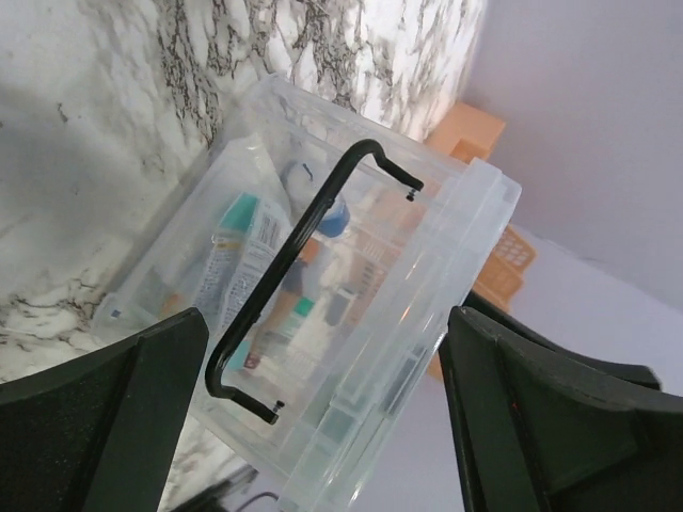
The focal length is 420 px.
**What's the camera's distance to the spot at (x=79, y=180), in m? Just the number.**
0.144

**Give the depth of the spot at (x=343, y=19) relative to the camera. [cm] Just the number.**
24.3

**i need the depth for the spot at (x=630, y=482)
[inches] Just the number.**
2.4

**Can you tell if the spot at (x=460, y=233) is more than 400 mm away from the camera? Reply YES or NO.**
NO

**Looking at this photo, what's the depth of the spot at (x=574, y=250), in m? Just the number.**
0.951

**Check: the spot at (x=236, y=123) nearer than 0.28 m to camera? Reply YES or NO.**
YES

